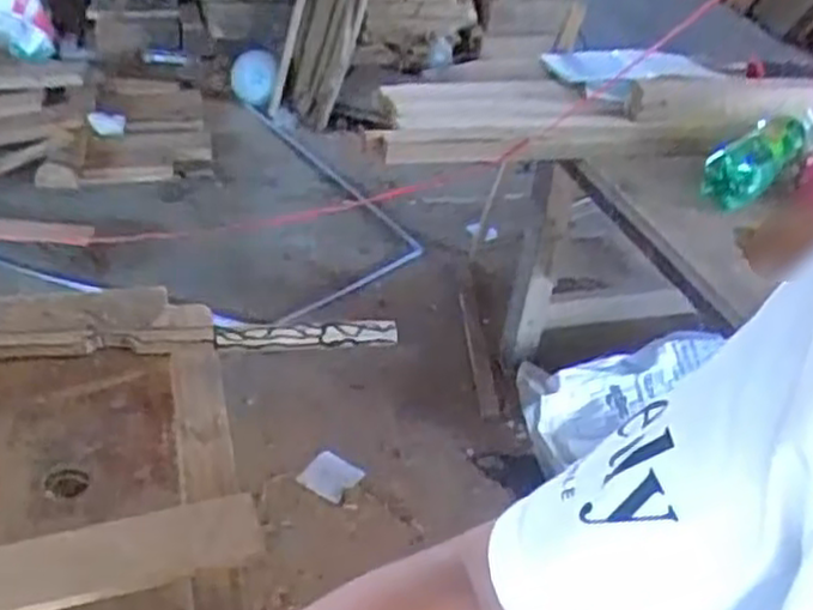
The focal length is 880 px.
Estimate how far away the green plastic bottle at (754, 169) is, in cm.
137.8
